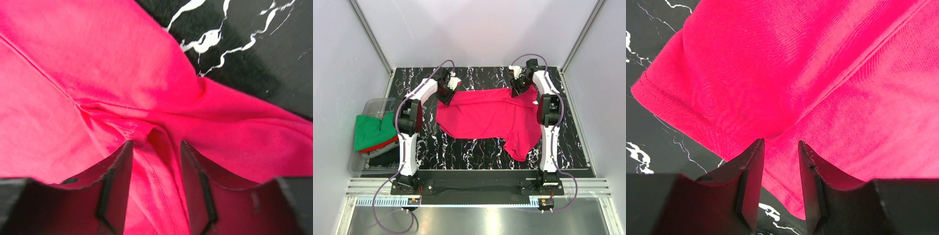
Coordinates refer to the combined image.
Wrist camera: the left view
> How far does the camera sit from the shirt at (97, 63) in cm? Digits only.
15.6
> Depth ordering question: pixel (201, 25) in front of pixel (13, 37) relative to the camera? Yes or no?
Yes
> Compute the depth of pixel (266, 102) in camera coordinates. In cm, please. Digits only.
14.4
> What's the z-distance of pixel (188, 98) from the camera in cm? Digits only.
14.2
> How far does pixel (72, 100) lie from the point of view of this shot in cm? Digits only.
16.4
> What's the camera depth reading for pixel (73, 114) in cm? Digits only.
17.9
